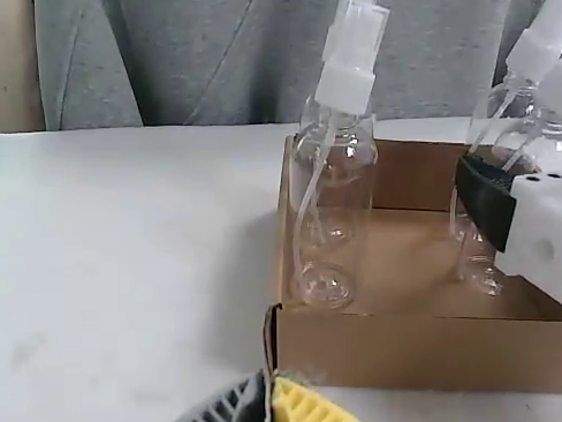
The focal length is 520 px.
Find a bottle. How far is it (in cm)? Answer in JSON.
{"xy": [334, 151], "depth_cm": 26.4}
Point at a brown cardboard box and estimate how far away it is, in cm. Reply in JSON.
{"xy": [419, 330], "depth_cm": 25.1}
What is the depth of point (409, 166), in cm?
38.9
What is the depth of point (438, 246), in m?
0.386
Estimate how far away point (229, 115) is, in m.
0.540
